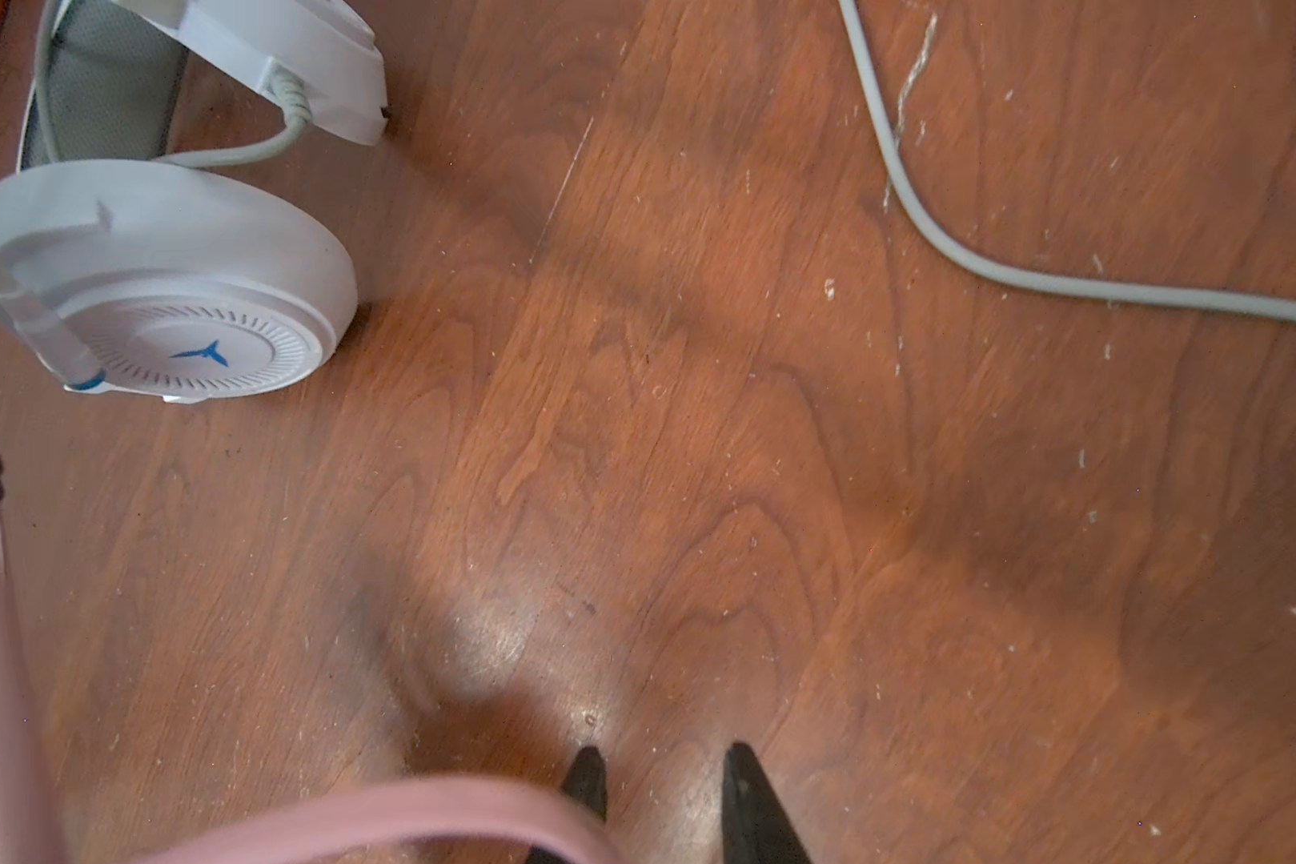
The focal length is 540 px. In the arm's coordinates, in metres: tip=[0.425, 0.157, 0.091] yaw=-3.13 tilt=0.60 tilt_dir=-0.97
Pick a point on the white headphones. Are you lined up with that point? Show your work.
White headphones: at (175, 290)
Where the gripper would land if lowered straight down: (747, 643)
Error right in the picture: about -0.155 m
Error up in the picture: about 0.101 m
Picture right, in the arm's axes = (cos(yaw), sin(yaw)) = (cos(-3.13), sin(-3.13)) = (-1.000, -0.012)
Picture up, in the arm's axes = (-sin(yaw), cos(yaw)) = (0.012, -1.000)
Move = error right * picture right + error up * picture up = -0.155 * (-1.000, -0.012) + 0.101 * (0.012, -1.000) = (0.156, -0.099) m
Goal = tip + move = (0.425, 0.157) + (0.156, -0.099) = (0.581, 0.058) m
Length of the move = sqrt(0.156^2 + (-0.099)^2) = 0.185 m
Lined up (within 0.02 m)? 0.185 >= 0.02, so no
